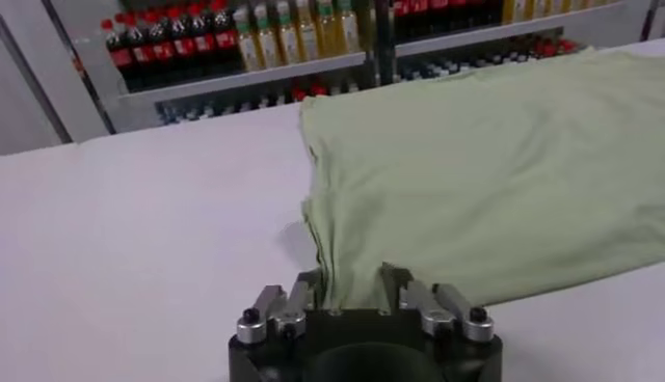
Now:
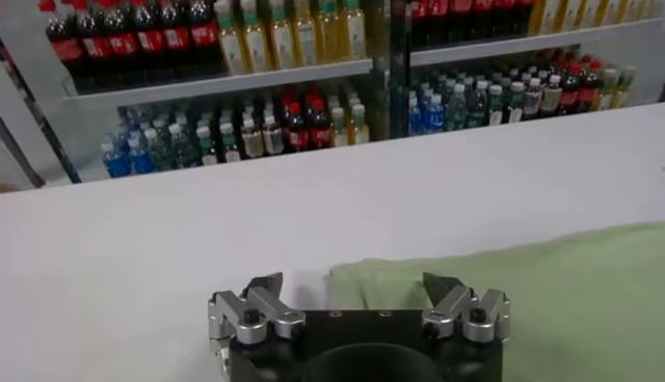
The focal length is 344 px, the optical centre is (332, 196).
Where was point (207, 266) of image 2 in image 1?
[229, 154]
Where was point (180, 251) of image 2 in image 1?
[213, 150]
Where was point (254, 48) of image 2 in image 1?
[266, 48]
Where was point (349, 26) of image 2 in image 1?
[344, 25]
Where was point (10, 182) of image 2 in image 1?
hidden
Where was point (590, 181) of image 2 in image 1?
[470, 103]
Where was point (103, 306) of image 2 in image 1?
[173, 171]
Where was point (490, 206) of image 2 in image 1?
[401, 119]
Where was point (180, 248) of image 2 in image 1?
[213, 149]
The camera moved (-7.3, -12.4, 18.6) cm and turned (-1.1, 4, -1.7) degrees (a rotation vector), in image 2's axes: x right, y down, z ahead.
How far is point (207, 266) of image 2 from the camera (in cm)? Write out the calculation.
Match in image 1: (229, 154)
Lens distortion: small
Without the rotation = (229, 154) rotated by (1.1, -4, 1.7) degrees = (203, 143)
Disparity in y = 143 - 266 = -123 px
Pixels from centre = 143 - 196 = -53 px
Depth = (focal length · move down - pixels from centre · move ahead) / disparity = (344 · (-12.4) - (-53) · 18.6) / (-123) = (-4265.6 - (-985.8)) / (-123) = -3279.8 / (-123) = 26.7 cm
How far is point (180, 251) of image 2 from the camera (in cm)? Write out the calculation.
Match in image 1: (213, 150)
Lens distortion: small
Without the rotation = (213, 150) rotated by (1.1, -4, 1.7) degrees = (187, 138)
Disparity in y = 138 - 251 = -113 px
Pixels from centre = 138 - 196 = -58 px
Depth = (focal length · move down - pixels from centre · move ahead) / disparity = (344 · (-12.4) - (-58) · 18.6) / (-113) = (-4265.6 - (-1078.8)) / (-113) = -3186.8 / (-113) = 28.2 cm
